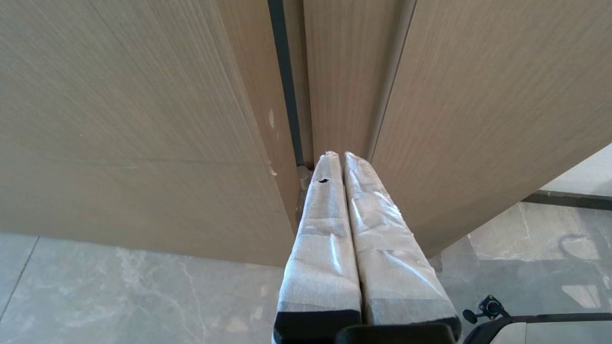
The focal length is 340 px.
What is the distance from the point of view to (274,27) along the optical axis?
212 mm

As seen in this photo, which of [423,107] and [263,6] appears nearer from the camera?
[263,6]

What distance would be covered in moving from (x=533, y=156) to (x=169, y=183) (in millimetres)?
324

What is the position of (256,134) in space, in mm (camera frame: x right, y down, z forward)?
(-30, -24, 214)

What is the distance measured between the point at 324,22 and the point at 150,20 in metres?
0.104

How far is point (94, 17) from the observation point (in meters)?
0.140

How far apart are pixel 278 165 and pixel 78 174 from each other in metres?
0.203

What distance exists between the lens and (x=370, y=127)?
0.293 metres

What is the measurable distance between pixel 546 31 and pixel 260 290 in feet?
2.006

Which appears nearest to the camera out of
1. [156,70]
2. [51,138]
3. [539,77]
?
[156,70]

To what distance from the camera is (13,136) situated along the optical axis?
0.871ft

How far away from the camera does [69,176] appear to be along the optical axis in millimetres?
336

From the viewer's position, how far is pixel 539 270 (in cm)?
67.1

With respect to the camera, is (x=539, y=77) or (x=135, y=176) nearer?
(x=539, y=77)

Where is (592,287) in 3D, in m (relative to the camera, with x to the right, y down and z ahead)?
(0.565, 0.228, 0.652)

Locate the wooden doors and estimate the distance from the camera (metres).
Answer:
[134,119], 0.217 metres

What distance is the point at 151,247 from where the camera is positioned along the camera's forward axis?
0.652m

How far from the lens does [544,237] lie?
69.7 cm
